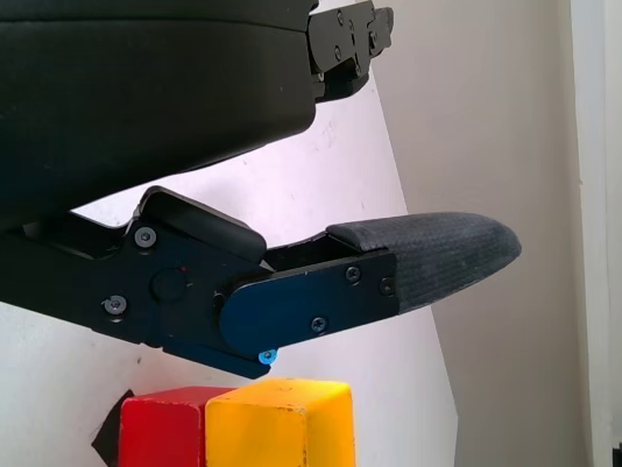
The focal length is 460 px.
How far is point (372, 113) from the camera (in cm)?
58.3
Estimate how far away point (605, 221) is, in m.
0.519
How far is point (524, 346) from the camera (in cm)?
69.5
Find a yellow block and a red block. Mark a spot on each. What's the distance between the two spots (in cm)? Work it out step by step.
Yellow block: at (278, 434), depth ≈ 17.3 cm
Red block: at (162, 426), depth ≈ 19.1 cm
Difference in the image plane ≈ 4.9 cm
Depth difference = 19.1 - 17.3 = 1.8 cm
Straight-line distance = sqrt(difference in the image plane^2 + depth difference^2) = sqrt(4.9^2 + 1.8^2) = 5.2 cm
